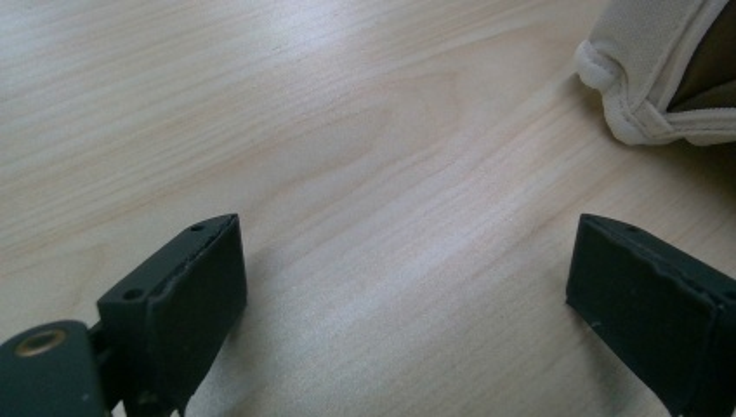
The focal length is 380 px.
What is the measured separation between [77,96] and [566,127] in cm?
17.9

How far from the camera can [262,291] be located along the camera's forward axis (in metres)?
0.11

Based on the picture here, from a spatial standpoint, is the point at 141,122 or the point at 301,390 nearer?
the point at 301,390

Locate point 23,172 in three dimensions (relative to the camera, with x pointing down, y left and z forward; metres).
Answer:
(-0.012, 0.114, 0.124)

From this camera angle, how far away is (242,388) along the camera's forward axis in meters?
0.10

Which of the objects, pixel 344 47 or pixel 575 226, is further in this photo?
pixel 344 47

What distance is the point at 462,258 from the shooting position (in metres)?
0.11

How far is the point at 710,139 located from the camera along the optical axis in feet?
0.36

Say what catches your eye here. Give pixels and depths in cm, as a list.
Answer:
- case (660, 79): 10.9 cm

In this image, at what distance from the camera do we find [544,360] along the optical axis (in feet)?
0.32

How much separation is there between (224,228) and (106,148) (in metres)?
0.08

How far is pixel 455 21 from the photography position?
0.16 m

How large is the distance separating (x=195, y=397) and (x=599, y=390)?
101mm

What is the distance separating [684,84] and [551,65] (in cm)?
4.8

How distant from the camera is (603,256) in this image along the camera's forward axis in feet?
0.25

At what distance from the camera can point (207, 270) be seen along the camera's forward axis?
73mm

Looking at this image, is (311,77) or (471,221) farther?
(311,77)

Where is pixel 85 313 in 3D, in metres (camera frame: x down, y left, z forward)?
(0.029, 0.078, 0.103)
